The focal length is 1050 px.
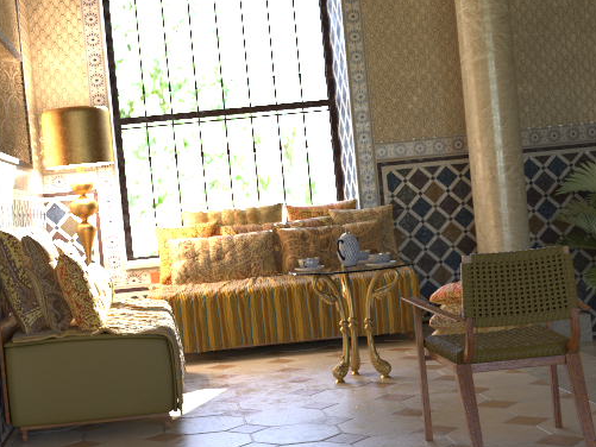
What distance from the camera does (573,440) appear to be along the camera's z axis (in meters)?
6.57

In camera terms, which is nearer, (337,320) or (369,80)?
(337,320)

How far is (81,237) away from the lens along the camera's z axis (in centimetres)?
1125

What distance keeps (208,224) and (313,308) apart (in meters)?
1.67

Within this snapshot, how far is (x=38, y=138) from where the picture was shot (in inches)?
470

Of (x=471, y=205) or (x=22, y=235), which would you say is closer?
(x=22, y=235)

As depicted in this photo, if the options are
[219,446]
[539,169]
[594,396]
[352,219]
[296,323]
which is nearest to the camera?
[219,446]

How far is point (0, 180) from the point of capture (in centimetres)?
864

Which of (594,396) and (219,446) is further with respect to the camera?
(594,396)

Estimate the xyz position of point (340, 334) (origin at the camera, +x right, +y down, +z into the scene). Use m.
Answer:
(0.44, 1.16, 11.11)

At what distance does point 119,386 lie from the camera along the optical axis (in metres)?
7.58

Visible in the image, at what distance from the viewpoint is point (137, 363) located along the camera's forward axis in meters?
7.60

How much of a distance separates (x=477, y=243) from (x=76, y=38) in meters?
5.14

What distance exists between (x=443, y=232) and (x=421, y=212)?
0.35 metres

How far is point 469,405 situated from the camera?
6161 mm

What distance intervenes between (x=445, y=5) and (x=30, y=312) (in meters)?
6.95

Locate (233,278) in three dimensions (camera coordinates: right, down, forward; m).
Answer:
(-0.71, 0.61, 11.58)

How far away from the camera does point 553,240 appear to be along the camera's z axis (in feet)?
42.1

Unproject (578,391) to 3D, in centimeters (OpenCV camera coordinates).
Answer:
(160, 97, 625)

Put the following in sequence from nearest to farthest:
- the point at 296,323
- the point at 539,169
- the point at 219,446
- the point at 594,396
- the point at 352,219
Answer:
the point at 219,446, the point at 594,396, the point at 296,323, the point at 352,219, the point at 539,169

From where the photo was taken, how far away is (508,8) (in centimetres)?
1189

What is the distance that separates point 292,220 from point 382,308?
66.9 inches

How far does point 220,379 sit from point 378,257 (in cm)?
200
